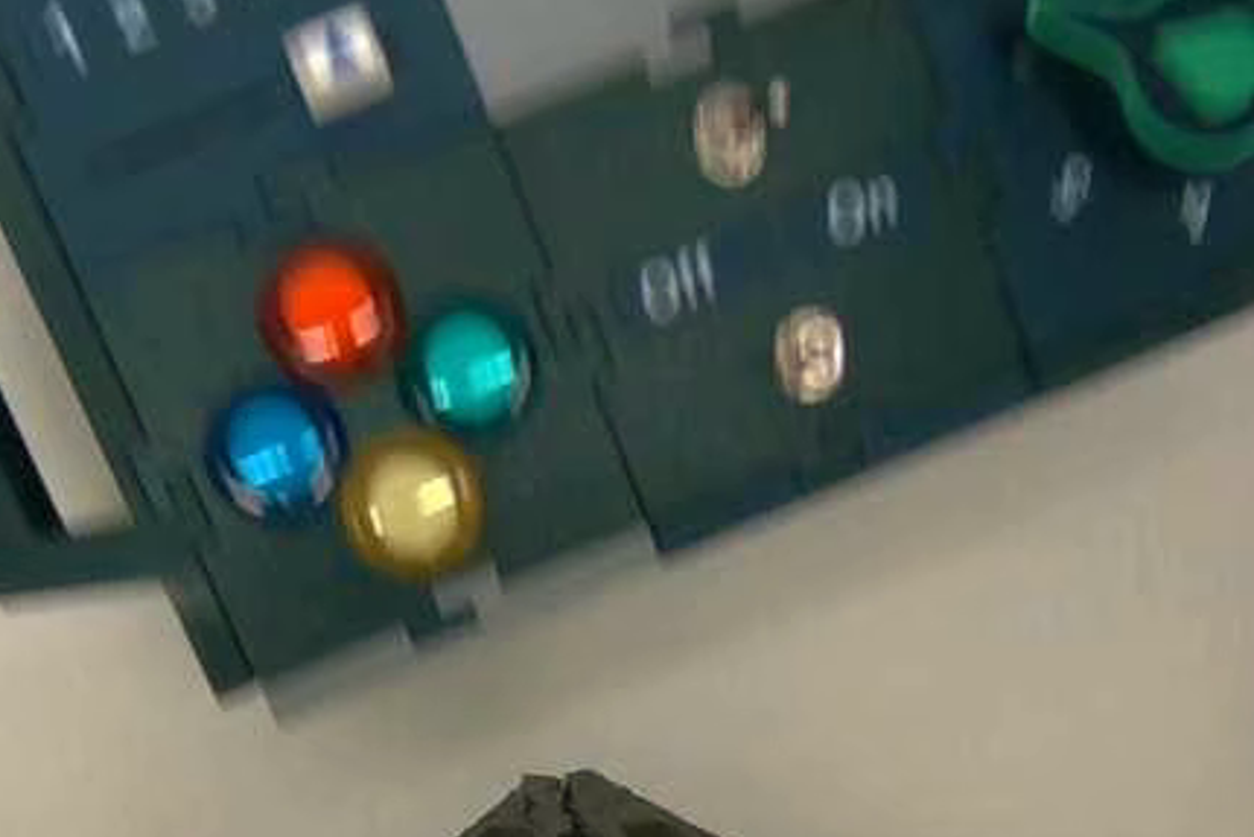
width of the red button?
3 cm

Please tell me the depth of the red button as seen from the camera.
[1] 39 cm
[2] 56 cm
[3] 28 cm
3

